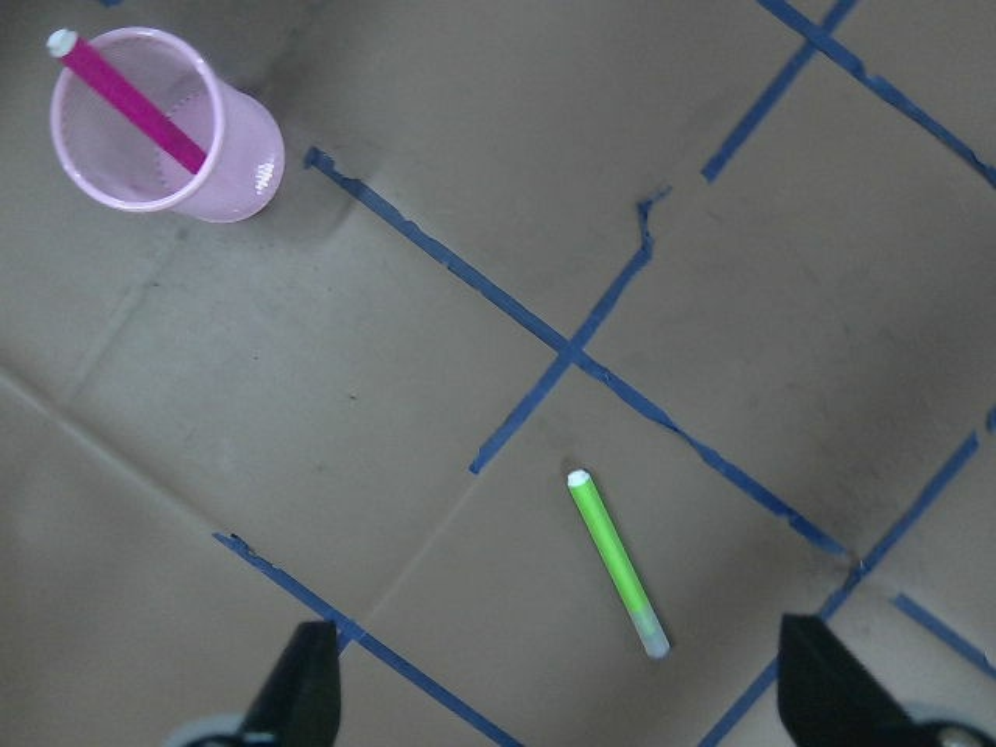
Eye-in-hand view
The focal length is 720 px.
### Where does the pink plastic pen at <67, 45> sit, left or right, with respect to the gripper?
left

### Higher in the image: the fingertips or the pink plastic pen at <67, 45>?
the pink plastic pen at <67, 45>

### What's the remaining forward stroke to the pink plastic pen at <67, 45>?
~20.1 centimetres

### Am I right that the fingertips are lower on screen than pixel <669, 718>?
no

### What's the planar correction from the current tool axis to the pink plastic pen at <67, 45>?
left: 22.0 centimetres, then up: 19.7 centimetres

